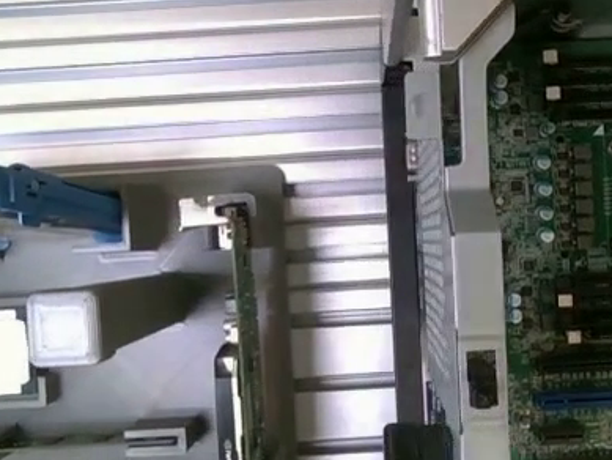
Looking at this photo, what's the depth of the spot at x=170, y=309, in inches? 14
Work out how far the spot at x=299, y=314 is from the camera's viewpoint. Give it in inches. 15
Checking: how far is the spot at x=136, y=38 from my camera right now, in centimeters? 39
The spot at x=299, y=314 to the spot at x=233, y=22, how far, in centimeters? 18
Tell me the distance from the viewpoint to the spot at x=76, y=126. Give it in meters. 0.39
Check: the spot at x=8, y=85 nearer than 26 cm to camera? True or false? false
